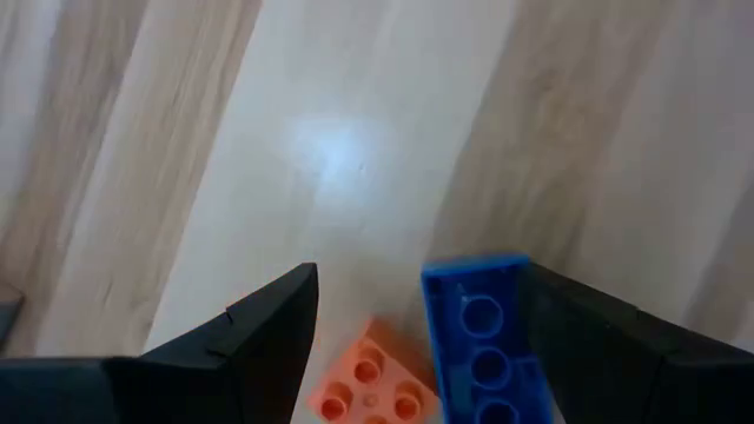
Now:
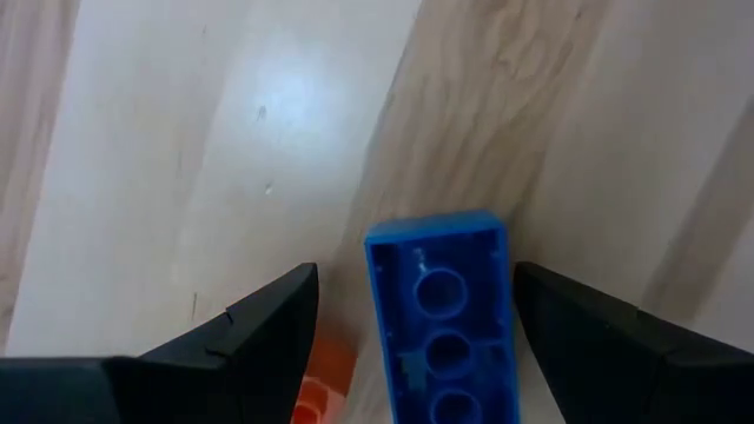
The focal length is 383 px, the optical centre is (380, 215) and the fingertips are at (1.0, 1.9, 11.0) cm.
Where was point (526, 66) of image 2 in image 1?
[569, 134]
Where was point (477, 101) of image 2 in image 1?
[531, 161]
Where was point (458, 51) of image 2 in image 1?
[515, 123]
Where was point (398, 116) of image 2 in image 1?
[466, 174]
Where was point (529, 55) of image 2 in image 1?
[571, 126]
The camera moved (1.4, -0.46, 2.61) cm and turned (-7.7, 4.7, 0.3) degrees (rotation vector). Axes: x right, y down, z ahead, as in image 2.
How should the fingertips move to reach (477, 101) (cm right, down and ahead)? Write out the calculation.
Same point in image 1: (531, 161)
Lens distortion: small
Corrected for the turn = (531, 161) rotated by (7.7, -4.7, -0.3) degrees = (499, 109)
Shift in x = 499 - 477 = 22 px
Pixels from centre = 499 - 380 = 119 px
Depth = (focal length · move right - pixels from centre · move ahead) / shift = (383 · 1.4 - 119 · 2.61) / 22 = (536.2 - 310.59) / 22 = 225.61 / 22 = 10.3 cm
Right of the camera = (x - centre x) · depth / focal length = (477 - 380) · 10.3 / 383 = 2.6 cm
Down from the camera = (y - centre y) · depth / focal length = (101 - 215) · 10.3 / 383 = -3.1 cm
Offset = (right, down, depth) - fingertips = (2.6, -3.1, 10.3) - (1.0, 1.9, 11.0) = (1.6, -5.0, -0.7) cm
Between the fingers? no
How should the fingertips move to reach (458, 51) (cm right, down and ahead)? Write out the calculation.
Same point in image 1: (515, 123)
Lens distortion: small
Corrected for the turn = (515, 123) rotated by (7.7, -4.7, -0.3) degrees = (485, 69)
Shift in x = 485 - 458 = 27 px
Pixels from centre = 485 - 380 = 105 px
Depth = (focal length · move right - pixels from centre · move ahead) / shift = (383 · 1.4 - 105 · 2.61) / 27 = (536.2 - 274.05) / 27 = 262.15 / 27 = 9.7 cm
Right of the camera = (x - centre x) · depth / focal length = (458 - 380) · 9.7 / 383 = 2.0 cm
Down from the camera = (y - centre y) · depth / focal length = (51 - 215) · 9.7 / 383 = -4.2 cm
Offset = (right, down, depth) - fingertips = (2.0, -4.2, 9.7) - (1.0, 1.9, 11.0) = (1.0, -6.1, -1.3) cm
Between the fingers? no
